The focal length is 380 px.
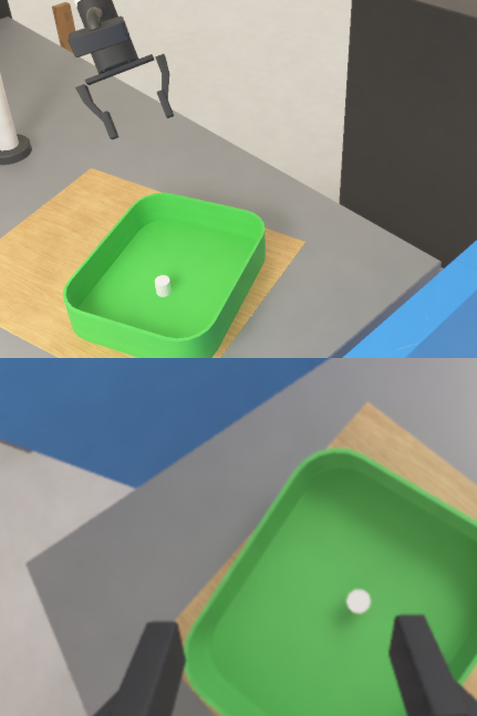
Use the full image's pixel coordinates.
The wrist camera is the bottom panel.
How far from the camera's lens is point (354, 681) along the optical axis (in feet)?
1.28

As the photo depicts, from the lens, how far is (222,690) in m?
0.42

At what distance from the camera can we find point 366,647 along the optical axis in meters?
0.39

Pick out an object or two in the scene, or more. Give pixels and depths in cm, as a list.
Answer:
- cap [357,600]: 37.7 cm
- bin [326,654]: 40.6 cm

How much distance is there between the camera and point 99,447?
2.688 feet

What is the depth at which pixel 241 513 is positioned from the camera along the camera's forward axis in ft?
1.52
